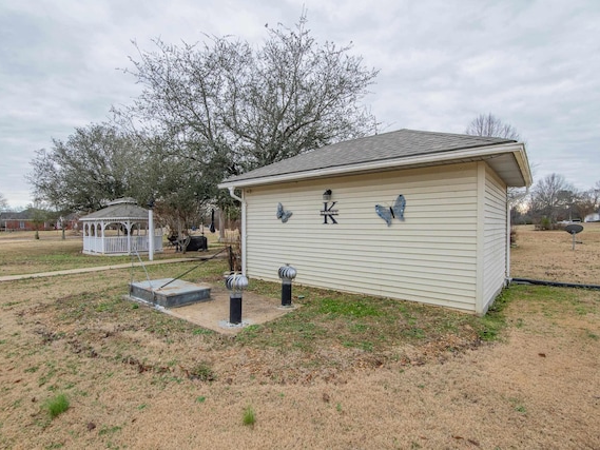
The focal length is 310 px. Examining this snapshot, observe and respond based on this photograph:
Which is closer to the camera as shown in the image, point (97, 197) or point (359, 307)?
point (359, 307)

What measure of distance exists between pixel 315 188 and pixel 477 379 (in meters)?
4.70

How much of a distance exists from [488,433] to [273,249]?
5.97 m

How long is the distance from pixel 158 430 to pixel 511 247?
1852 cm

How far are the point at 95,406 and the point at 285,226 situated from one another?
5.28 metres

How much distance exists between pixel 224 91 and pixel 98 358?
11.1 metres

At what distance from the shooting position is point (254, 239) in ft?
26.7

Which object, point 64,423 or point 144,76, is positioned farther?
point 144,76

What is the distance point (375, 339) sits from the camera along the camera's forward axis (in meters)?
3.85

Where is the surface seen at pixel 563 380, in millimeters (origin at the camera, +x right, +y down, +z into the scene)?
(2465, 1459, 2888)

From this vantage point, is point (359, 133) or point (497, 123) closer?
point (359, 133)

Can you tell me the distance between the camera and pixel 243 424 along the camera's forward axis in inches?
89.0

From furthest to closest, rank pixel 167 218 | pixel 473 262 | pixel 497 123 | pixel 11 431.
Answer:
1. pixel 497 123
2. pixel 167 218
3. pixel 473 262
4. pixel 11 431

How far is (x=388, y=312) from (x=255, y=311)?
218 cm

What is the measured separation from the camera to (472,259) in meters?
4.84

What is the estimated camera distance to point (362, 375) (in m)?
2.97

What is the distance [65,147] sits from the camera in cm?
1923

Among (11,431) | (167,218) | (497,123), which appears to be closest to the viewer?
(11,431)

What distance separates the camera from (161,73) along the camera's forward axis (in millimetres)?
11939

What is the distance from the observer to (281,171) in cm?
727

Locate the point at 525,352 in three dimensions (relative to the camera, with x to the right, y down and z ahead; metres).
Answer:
(2.59, 1.47, 3.55)

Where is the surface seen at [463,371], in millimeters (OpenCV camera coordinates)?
(1624, 1456, 3064)

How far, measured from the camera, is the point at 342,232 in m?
6.37
